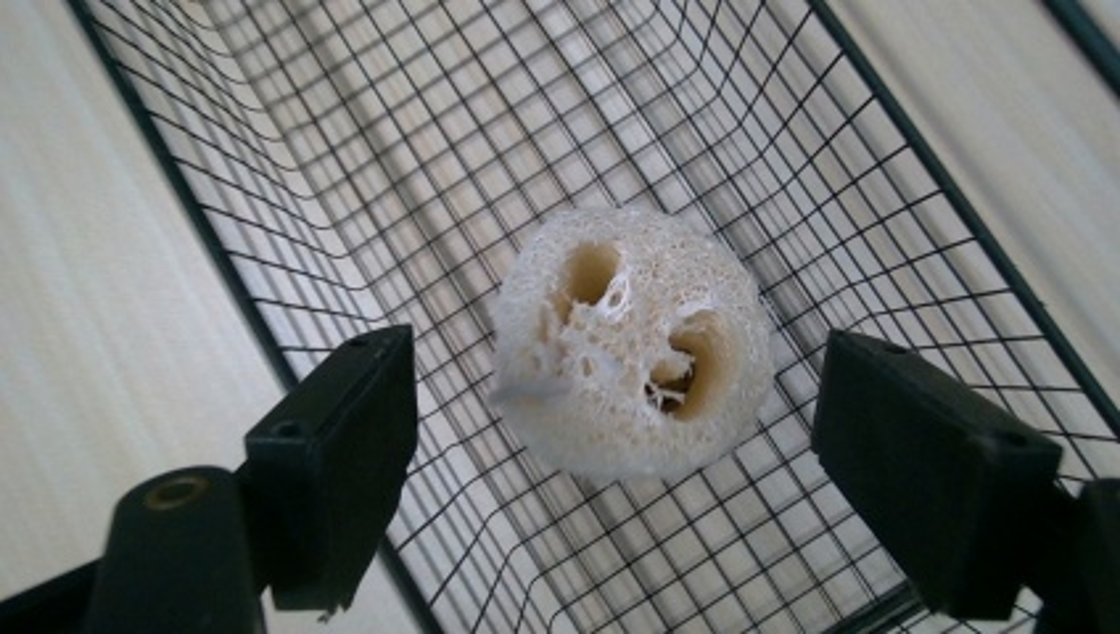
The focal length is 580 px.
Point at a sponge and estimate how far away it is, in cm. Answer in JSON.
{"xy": [630, 360], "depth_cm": 11.8}
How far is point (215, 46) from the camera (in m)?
0.218
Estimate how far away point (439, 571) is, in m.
0.199
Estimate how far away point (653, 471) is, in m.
0.115
